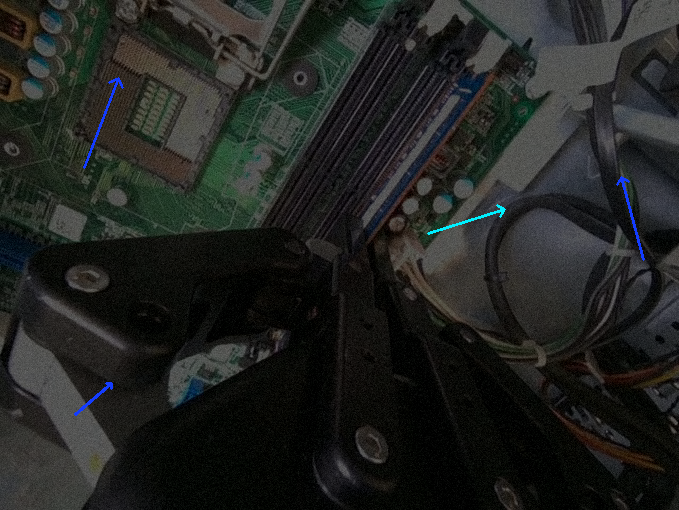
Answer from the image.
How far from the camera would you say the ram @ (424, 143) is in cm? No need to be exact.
15 cm from the camera.
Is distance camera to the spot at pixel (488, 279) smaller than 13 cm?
Nope
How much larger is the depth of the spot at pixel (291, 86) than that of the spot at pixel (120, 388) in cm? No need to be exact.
By about 8 cm.
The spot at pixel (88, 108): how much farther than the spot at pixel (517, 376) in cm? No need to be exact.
Just about 4 cm.
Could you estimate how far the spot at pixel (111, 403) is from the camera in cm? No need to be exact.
The spot at pixel (111, 403) sits about 6 cm away.
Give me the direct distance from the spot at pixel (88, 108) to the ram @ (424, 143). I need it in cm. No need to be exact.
About 12 cm, straight-line.
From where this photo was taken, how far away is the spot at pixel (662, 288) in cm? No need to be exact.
That's 15 cm.
